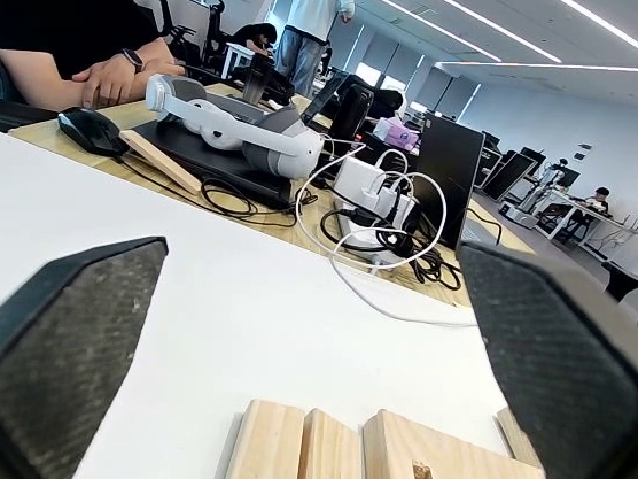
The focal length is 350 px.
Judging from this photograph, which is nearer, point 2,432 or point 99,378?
point 2,432

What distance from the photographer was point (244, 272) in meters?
0.374

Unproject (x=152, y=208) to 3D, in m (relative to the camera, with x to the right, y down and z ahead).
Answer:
(-0.196, -0.036, 0.404)

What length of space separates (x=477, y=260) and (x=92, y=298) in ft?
0.271

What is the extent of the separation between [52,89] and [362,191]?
2.095 ft

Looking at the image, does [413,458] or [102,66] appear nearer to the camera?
[413,458]

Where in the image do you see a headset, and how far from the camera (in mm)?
(234, 128), 547 mm

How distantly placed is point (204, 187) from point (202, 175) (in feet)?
0.091

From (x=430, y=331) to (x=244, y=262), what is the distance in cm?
24.1

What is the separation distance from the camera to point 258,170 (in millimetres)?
594

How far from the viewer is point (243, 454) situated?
197 millimetres

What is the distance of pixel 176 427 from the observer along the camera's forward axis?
8.28 inches

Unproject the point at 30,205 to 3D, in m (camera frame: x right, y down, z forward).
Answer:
(-0.272, -0.032, 0.323)

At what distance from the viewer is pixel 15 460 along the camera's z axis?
0.047 metres

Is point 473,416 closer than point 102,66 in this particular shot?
Yes

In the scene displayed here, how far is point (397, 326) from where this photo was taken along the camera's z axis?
1.343 ft

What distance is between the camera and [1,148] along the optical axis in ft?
1.242

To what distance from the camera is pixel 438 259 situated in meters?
0.636
